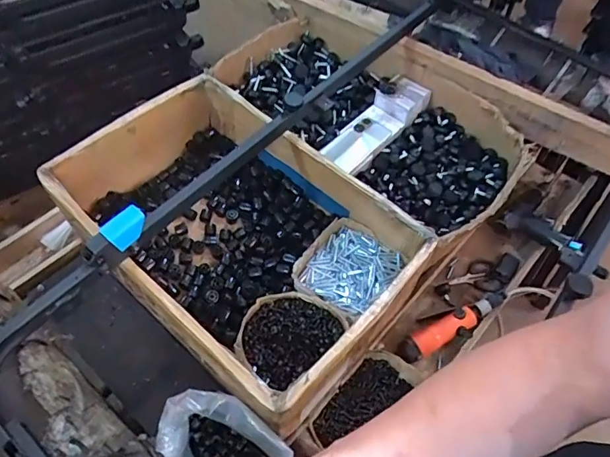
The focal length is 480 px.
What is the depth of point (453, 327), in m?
0.800
